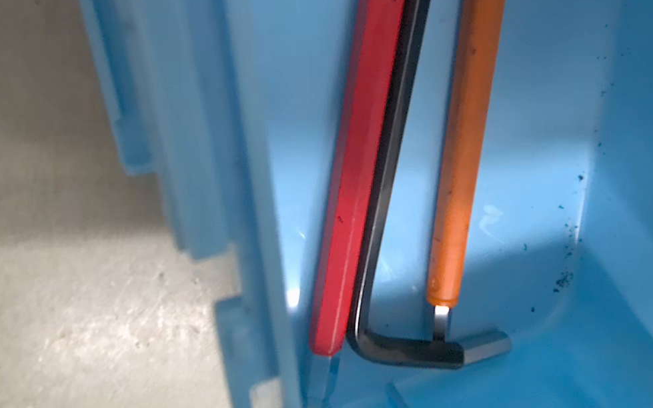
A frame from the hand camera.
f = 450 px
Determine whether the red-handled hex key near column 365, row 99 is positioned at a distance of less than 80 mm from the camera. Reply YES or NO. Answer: NO
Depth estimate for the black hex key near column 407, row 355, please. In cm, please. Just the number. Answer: 15.1
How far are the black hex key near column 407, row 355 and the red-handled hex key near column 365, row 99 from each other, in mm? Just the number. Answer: 83
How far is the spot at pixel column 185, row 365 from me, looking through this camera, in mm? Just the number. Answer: 142
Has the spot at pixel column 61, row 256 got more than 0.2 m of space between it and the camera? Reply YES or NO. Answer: NO
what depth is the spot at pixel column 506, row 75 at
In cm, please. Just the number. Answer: 13.6
